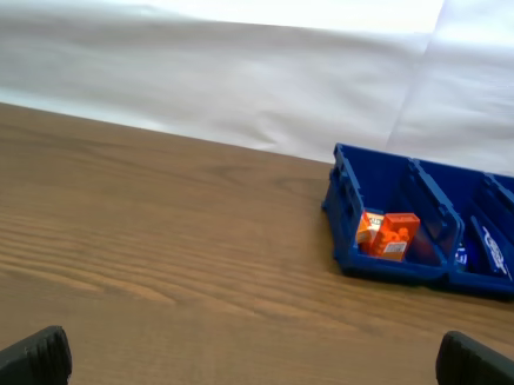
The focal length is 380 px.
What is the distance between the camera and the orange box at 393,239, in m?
0.380
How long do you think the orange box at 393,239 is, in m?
0.050
